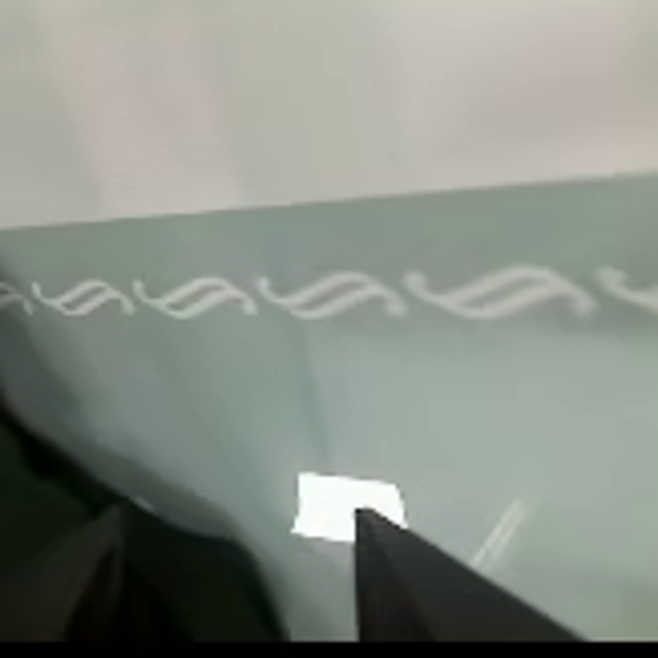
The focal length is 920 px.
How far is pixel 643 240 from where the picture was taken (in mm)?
162

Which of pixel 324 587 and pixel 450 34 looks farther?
pixel 324 587

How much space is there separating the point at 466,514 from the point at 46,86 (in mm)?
137

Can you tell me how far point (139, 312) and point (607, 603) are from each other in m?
0.13

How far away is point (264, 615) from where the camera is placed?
255 mm

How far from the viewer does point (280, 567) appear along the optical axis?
0.25 metres

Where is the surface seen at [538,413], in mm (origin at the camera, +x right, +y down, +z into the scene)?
(41, 17, 187)

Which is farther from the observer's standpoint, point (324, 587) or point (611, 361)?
point (324, 587)

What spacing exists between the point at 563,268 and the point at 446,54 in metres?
0.04

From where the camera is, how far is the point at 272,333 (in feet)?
0.69

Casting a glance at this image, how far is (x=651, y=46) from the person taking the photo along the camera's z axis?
0.488ft

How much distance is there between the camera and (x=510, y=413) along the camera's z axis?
0.623 feet

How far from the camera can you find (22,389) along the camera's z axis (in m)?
0.27

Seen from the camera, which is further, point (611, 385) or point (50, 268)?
point (50, 268)

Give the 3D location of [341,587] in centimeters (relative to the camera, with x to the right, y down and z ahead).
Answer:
(0.3, 6.6, 23.8)

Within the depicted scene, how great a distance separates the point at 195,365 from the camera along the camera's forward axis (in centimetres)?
22.9

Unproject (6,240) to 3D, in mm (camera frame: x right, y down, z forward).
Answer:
(-87, -24, 244)

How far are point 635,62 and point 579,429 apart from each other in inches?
2.73

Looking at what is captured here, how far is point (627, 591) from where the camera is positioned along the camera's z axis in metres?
0.19

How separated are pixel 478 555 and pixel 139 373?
0.10 m

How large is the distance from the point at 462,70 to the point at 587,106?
0.02 meters
